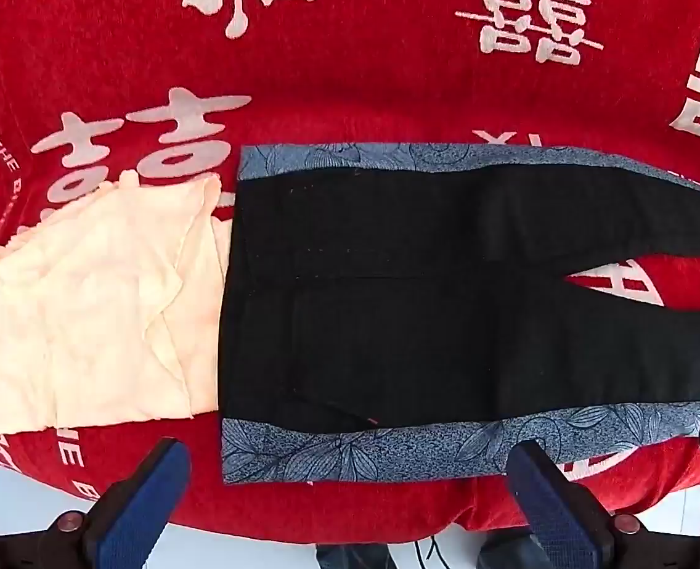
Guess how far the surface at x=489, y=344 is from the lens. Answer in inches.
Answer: 12.3
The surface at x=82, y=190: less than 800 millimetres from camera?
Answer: Yes
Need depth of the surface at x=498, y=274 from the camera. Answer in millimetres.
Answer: 338
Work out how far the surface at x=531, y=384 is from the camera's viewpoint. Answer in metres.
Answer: 0.296
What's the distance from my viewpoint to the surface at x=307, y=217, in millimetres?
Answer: 373
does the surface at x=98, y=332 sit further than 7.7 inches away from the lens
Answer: Yes
